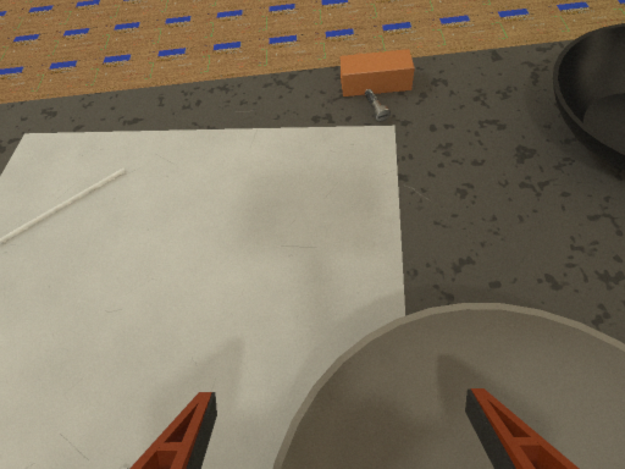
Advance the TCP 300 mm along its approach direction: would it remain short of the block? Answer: Nope
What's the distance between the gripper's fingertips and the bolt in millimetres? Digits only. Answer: 211
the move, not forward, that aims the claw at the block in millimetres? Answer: 37 to the right, 125 up
